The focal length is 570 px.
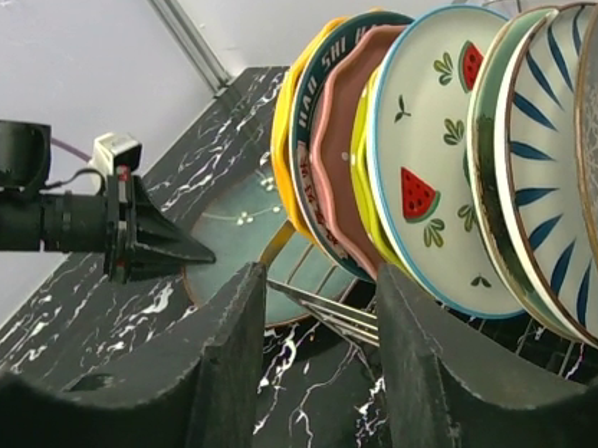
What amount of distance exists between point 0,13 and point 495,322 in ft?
2.392

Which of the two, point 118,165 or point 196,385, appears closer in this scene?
point 196,385

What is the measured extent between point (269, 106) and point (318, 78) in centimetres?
44.3

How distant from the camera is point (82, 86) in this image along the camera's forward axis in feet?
2.763

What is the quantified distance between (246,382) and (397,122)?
247mm

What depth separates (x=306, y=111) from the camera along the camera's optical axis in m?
0.365

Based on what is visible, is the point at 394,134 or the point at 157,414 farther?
the point at 394,134

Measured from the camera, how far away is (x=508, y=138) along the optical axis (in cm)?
26.3

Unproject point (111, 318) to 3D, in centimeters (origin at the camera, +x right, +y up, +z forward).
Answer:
(-20.8, -10.4, 63.9)

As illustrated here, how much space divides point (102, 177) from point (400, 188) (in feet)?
1.249

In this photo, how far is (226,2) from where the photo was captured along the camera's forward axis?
2.727 feet

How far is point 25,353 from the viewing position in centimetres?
67.1

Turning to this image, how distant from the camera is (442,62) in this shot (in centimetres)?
35.9

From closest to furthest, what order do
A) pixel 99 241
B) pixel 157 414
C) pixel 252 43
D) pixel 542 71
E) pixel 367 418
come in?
pixel 157 414 < pixel 542 71 < pixel 367 418 < pixel 99 241 < pixel 252 43

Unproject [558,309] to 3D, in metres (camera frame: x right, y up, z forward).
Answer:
(0.123, -0.041, 0.262)

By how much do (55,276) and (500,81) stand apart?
0.658 m

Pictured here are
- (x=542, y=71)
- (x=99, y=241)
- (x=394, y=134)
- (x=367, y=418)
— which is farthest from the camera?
(x=99, y=241)

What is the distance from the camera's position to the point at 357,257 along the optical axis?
369 millimetres

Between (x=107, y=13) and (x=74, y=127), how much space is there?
0.178 m

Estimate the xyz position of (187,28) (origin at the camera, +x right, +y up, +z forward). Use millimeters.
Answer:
(-182, 322, 919)

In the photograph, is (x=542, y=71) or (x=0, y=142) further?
(x=0, y=142)

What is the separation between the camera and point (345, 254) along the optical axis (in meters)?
0.377

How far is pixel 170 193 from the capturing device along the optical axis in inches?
30.22
